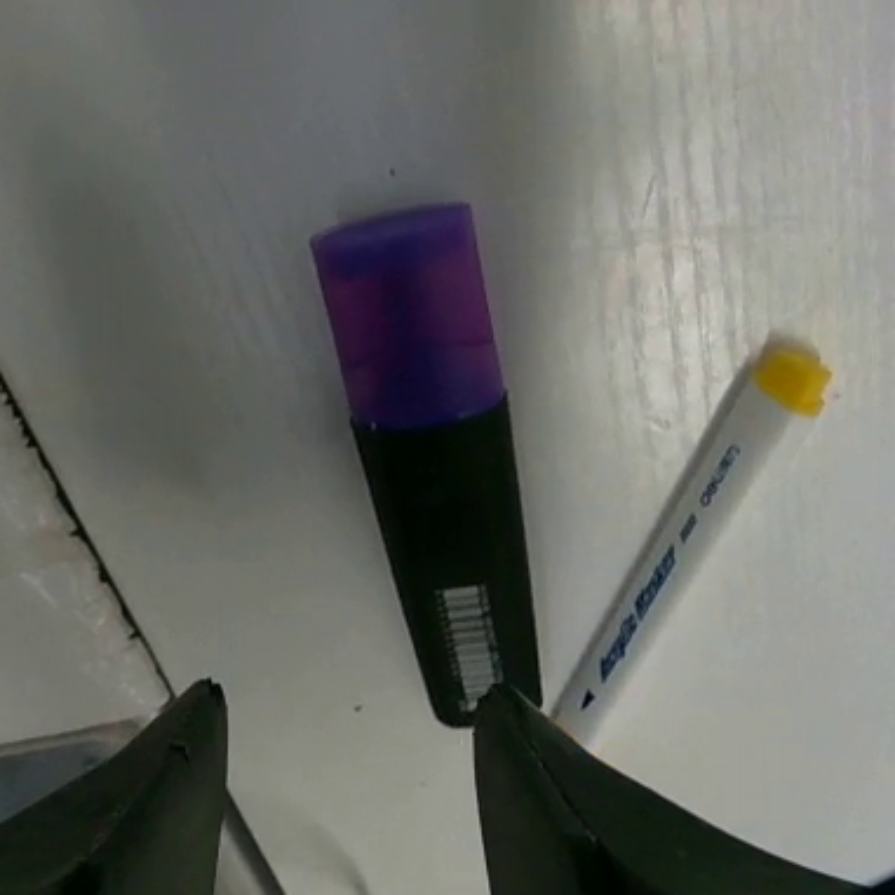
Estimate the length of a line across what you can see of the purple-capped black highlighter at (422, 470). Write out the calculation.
Physical size ~ 2.5 cm
Endpoints: (370, 483), (512, 450)
Apparent size = sqrt((512 - 370)**2 + (483 - 450)**2) = 146 px
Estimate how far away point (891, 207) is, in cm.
14.2
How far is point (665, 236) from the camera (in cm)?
14.8
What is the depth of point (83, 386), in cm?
17.4
